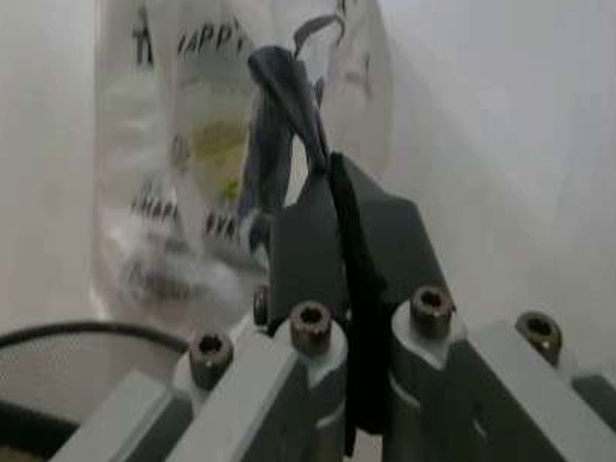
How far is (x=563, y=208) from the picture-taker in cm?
56.8

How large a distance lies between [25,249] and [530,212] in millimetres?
632

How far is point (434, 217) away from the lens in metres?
0.580

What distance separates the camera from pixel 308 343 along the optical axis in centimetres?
8.8

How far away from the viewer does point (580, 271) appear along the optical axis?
579 mm

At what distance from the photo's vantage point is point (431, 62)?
552 mm

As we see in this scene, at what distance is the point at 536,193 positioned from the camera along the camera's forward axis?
0.568m

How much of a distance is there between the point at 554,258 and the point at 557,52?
0.174m

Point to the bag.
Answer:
(255,15)

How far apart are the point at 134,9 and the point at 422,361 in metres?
0.525

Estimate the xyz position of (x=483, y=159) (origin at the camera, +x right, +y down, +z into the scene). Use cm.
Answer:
(19.8, -6.1, 56.6)

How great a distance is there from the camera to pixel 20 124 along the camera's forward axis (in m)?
0.607

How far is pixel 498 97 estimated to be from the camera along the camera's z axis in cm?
55.3

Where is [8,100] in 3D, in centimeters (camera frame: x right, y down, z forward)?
(-38.6, -12.5, 60.4)

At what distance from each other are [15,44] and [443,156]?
0.537 metres

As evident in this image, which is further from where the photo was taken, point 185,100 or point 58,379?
point 58,379
